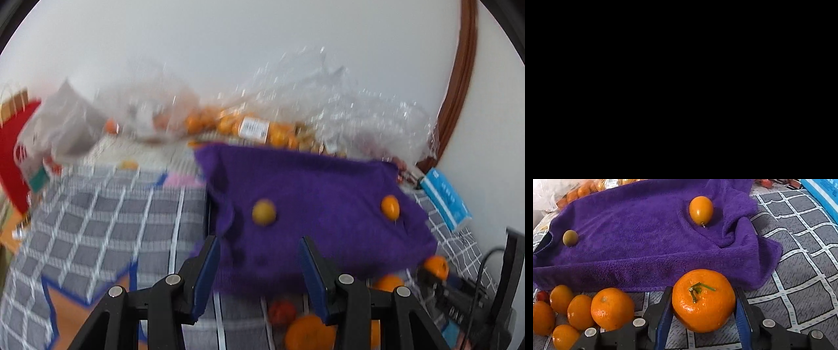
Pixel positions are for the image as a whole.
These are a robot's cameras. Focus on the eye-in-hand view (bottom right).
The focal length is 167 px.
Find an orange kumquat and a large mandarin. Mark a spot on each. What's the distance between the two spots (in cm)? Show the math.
Orange kumquat: pixel (701, 210), depth ≈ 19.8 cm
Large mandarin: pixel (703, 299), depth ≈ 9.2 cm
Offset across the image ≈ 7.6 cm
Depth offset = 19.8 − 9.2 = 10.6 cm
Distance = √(offset across the image² + depth offset²) = √(7.6² + 10.6²) = 13.0 cm
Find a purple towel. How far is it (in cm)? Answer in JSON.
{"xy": [636, 238], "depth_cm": 20.4}
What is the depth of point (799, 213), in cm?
21.4
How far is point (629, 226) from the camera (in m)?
0.227
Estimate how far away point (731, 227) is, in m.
0.176
